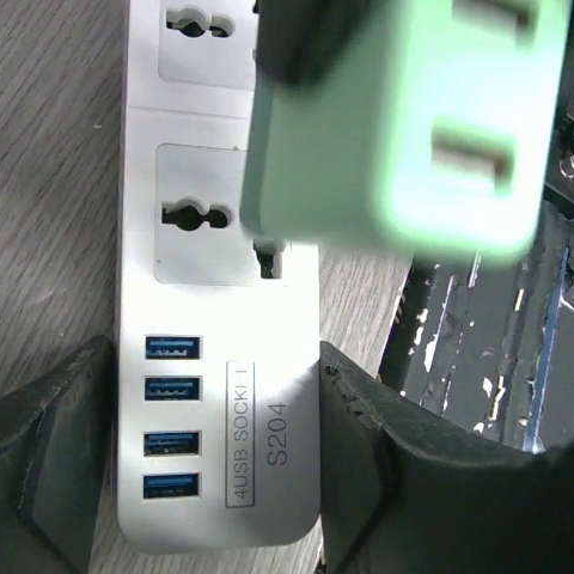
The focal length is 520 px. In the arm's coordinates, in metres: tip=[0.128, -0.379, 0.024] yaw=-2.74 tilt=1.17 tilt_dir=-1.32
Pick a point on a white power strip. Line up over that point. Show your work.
White power strip: pixel (217, 395)
Where the gripper would land: (207, 352)
Error right in the picture ≈ -0.008 m
Error up in the picture ≈ -0.014 m
Picture right, in the arm's axes = (cos(yaw), sin(yaw)) = (cos(-2.74), sin(-2.74)) = (-0.920, -0.391)
Picture up, in the arm's axes = (-sin(yaw), cos(yaw)) = (0.391, -0.920)
Move = error right × picture right + error up × picture up = -0.008 × (-0.920, -0.391) + (-0.014) × (0.391, -0.920) = (0.002, 0.016) m
Target = tip + move = (0.128, -0.379) + (0.002, 0.016) = (0.130, -0.363) m
Length of the move = √(0.002² + 0.016²) = 0.016 m
Lined up before moving (within 0.02 m)? 0.016 < 0.02, so yes
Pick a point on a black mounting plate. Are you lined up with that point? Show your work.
Black mounting plate: pixel (536, 347)
Where the gripper would land: (207, 352)
Error right in the picture ≈ 0.144 m
Error up in the picture ≈ 0.012 m
Picture right, in the arm's axes = (cos(yaw), sin(yaw)) = (cos(-2.74), sin(-2.74)) = (-0.920, -0.391)
Picture up, in the arm's axes = (-sin(yaw), cos(yaw)) = (0.391, -0.920)
Move = error right × picture right + error up × picture up = 0.144 × (-0.920, -0.391) + 0.012 × (0.391, -0.920) = (-0.128, -0.067) m
Target = tip + move = (0.128, -0.379) + (-0.128, -0.067) = (0.000, -0.446) m
Length of the move = √((-0.128)² + (-0.067)²) = 0.144 m
Lined up (within 0.02 m)? 0.144 ≥ 0.02, so no
